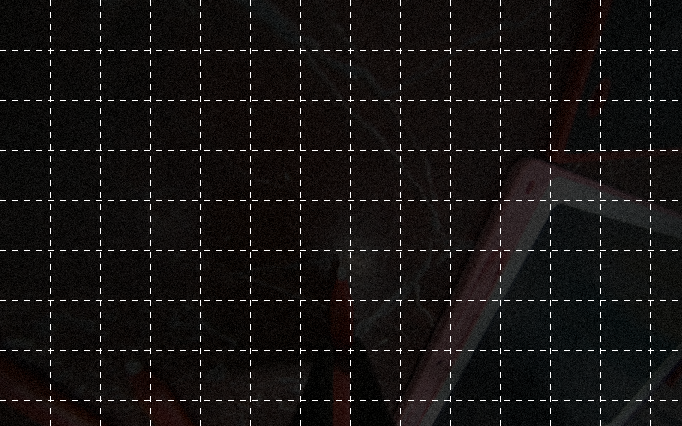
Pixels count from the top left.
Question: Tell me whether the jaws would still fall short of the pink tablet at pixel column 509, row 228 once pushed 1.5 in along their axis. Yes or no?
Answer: No.

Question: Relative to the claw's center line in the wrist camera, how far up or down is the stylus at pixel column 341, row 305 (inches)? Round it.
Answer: up 1

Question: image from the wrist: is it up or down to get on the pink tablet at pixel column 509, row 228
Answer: up

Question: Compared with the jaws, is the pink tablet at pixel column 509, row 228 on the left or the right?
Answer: right

